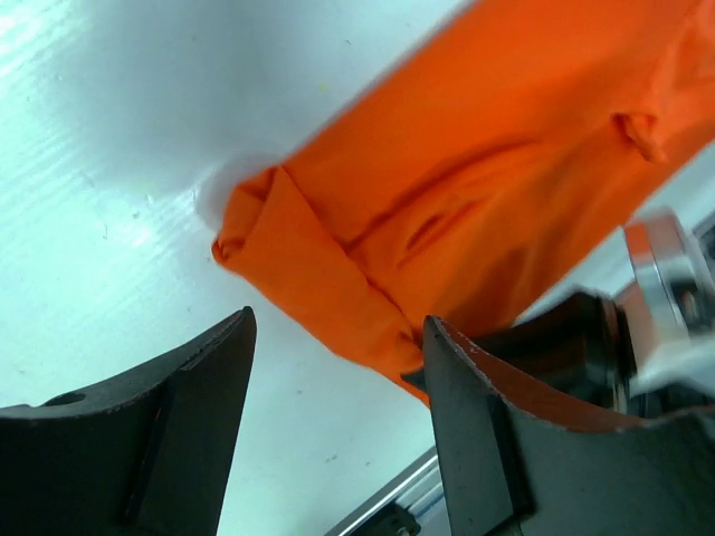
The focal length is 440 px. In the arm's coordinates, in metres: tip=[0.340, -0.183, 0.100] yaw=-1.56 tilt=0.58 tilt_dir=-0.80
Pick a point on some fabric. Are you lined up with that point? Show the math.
Fabric: at (448, 200)
Going straight down, the gripper lands at: (277, 239)
Gap right in the image ≈ 0.105 m
Gap up in the image ≈ 0.003 m
Image right, in the arm's axes = (cos(yaw), sin(yaw)) = (cos(-1.56), sin(-1.56)) = (0.011, -1.000)
Image up, in the arm's axes = (-sin(yaw), cos(yaw)) = (1.000, 0.011)
Move = gap right · image right + gap up · image up = 0.105 · (0.011, -1.000) + 0.003 · (1.000, 0.011) = (0.004, -0.105) m
Target = tip + move = (0.340, -0.183) + (0.004, -0.105) = (0.344, -0.288) m
Length of the move = √(0.004² + (-0.105)²) = 0.105 m
Lined up (within 0.02 m)? 0.105 ≥ 0.02, so no
